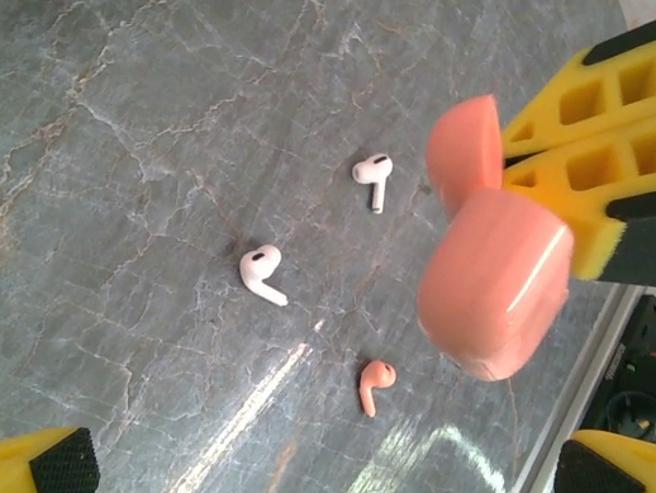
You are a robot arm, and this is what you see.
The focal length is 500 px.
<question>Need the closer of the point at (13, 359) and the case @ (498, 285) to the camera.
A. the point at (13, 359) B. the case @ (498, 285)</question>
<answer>B</answer>
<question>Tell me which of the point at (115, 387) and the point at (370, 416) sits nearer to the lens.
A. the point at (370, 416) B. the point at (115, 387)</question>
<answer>B</answer>
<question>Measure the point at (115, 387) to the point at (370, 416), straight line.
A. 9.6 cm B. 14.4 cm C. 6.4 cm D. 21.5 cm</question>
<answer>B</answer>
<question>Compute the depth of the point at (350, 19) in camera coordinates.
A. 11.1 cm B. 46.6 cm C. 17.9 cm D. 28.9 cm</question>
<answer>D</answer>
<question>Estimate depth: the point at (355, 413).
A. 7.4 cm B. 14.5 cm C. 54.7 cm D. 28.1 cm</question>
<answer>D</answer>
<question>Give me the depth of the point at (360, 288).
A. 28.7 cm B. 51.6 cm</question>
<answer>A</answer>
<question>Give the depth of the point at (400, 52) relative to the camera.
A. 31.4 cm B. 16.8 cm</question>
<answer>A</answer>
